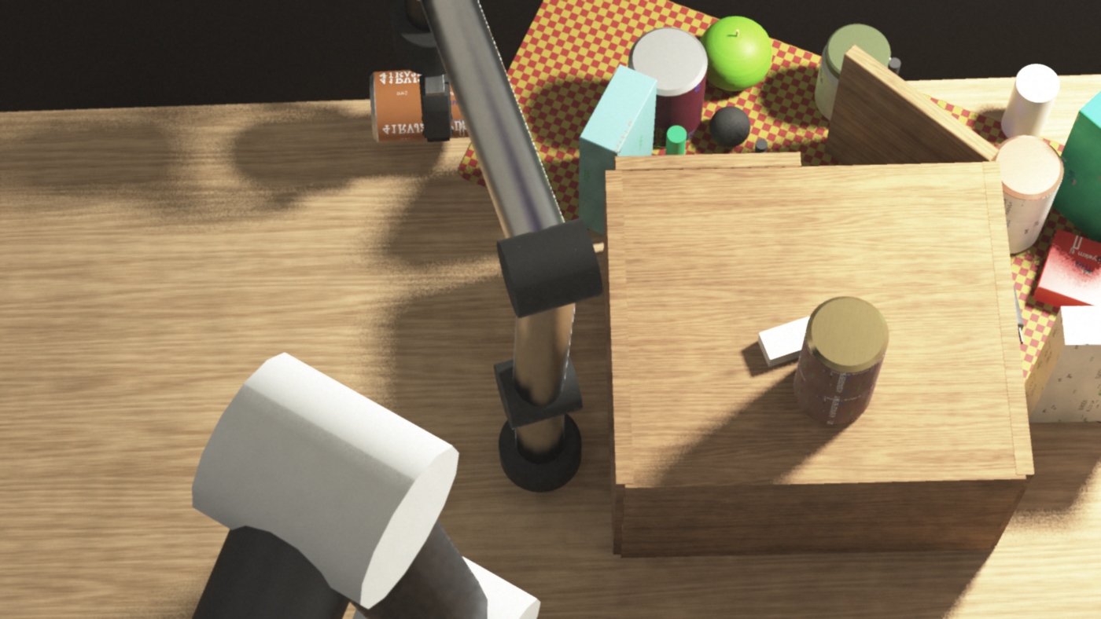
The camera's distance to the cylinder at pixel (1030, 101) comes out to 2.19 meters.
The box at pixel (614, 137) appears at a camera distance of 2.07 meters.
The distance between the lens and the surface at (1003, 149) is 2.12 meters.
